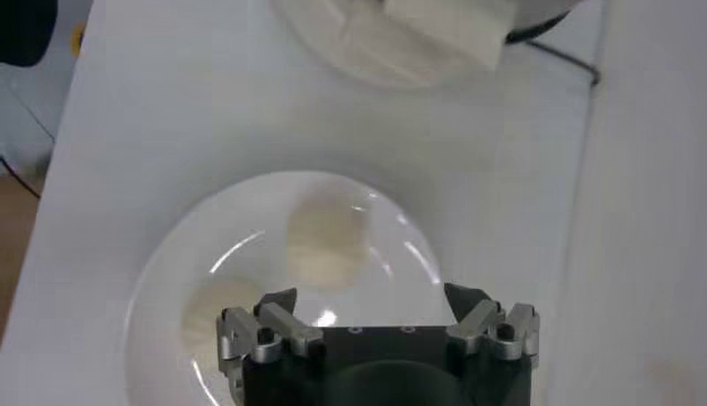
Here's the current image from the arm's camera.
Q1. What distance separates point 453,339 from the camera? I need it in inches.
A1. Approx. 5.9 inches.

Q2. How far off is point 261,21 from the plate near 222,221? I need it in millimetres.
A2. Approx. 209 millimetres.

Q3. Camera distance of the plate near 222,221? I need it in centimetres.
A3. Approx. 34.5 centimetres.

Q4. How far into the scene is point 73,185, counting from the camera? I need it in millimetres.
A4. Approx. 316 millimetres.

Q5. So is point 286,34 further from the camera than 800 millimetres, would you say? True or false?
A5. False.

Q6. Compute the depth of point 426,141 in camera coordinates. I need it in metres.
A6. Approx. 0.436 metres.

